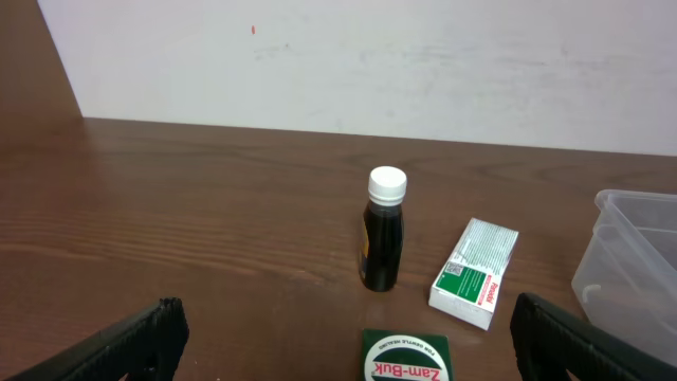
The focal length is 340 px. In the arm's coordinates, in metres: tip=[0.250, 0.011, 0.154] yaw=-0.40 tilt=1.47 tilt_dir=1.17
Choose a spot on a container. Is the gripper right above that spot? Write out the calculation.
Container: at (624, 284)
Going straight down, the gripper lands: below the image
Gap right in the image ≈ 0.217 m
Gap up in the image ≈ 0.116 m
Image right, in the arm's axes = (cos(yaw), sin(yaw)) = (cos(-0.40), sin(-0.40)) = (0.921, -0.389)
Image up, in the arm's axes = (-sin(yaw), cos(yaw)) = (0.389, 0.921)
Move = gap right × image right + gap up × image up = 0.217 × (0.921, -0.389) + 0.116 × (0.389, 0.921) = (0.245, 0.022) m
Goal = tip + move = (0.250, 0.011) + (0.245, 0.022) = (0.495, 0.033) m
Length of the move = √(0.245² + 0.022²) = 0.246 m
Lined up (within 0.02 m)? 0.246 ≥ 0.02, so no
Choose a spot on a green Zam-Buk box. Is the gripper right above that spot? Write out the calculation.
Green Zam-Buk box: at (403, 356)
Going straight down, the gripper lands: below the image
Gap right in the image ≈ 0.052 m
Gap up in the image ≈ 0.078 m
Image right, in the arm's axes = (cos(yaw), sin(yaw)) = (cos(-0.40), sin(-0.40)) = (0.921, -0.389)
Image up, in the arm's axes = (-sin(yaw), cos(yaw)) = (0.389, 0.921)
Move = gap right × image right + gap up × image up = 0.052 × (0.921, -0.389) + 0.078 × (0.389, 0.921) = (0.078, 0.052) m
Goal = tip + move = (0.250, 0.011) + (0.078, 0.052) = (0.328, 0.063) m
Length of the move = √(0.078² + 0.052²) = 0.094 m
Lined up (within 0.02 m)? 0.094 ≥ 0.02, so no
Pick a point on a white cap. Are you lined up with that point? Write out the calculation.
White cap: at (386, 178)
Going straight down, the gripper lands: below the image
Gap right in the image ≈ 0.038 m
Gap up in the image ≈ 0.169 m
Image right, in the arm's axes = (cos(yaw), sin(yaw)) = (cos(-0.40), sin(-0.40)) = (0.921, -0.389)
Image up, in the arm's axes = (-sin(yaw), cos(yaw)) = (0.389, 0.921)
Move = gap right × image right + gap up × image up = 0.038 × (0.921, -0.389) + 0.169 × (0.389, 0.921) = (0.101, 0.141) m
Goal = tip + move = (0.250, 0.011) + (0.101, 0.141) = (0.351, 0.152) m
Length of the move = √(0.101² + 0.141²) = 0.173 m
Lined up (within 0.02 m)? 0.173 ≥ 0.02, so no
